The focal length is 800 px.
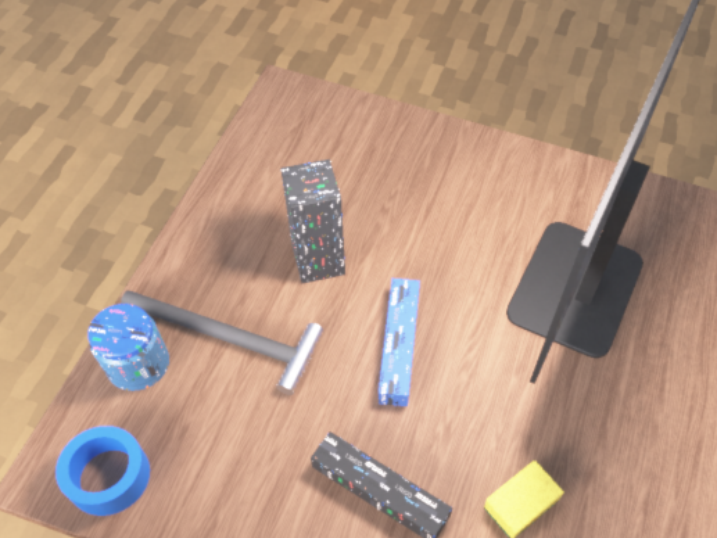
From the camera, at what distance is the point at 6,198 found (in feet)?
7.76

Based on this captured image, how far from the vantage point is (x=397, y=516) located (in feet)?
3.39

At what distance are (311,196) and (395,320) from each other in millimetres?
223

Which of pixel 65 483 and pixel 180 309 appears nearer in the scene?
pixel 65 483

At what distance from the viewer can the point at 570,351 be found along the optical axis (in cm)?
119.0

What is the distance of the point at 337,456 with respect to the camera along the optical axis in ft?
3.49

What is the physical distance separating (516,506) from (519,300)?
341 millimetres

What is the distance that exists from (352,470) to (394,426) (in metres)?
0.11

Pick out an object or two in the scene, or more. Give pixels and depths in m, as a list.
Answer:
- box (315, 219): 1.142 m
- monitor (563, 240): 1.296 m
- sponge (523, 499): 1.027 m
- hammer (239, 337): 1.187 m

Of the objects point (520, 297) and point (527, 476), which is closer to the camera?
point (527, 476)

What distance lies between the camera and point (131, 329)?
3.623ft

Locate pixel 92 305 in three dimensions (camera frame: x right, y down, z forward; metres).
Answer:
(-0.695, 0.098, 2.160)

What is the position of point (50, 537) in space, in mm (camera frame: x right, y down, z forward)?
(-687, 601, 1818)

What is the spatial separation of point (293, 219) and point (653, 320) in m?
0.58

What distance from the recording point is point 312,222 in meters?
1.15

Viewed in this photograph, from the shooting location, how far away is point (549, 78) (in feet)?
8.63

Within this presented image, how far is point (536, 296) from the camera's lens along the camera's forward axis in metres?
1.24
